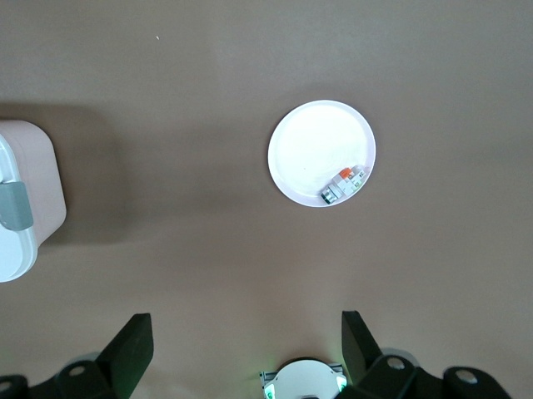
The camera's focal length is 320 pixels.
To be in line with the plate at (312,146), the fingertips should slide 9 centimetres to the right.
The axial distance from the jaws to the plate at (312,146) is 41 centimetres.
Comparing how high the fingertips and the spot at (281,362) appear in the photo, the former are higher.
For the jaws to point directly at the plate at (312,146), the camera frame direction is up.
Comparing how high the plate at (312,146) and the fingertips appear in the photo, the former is higher.
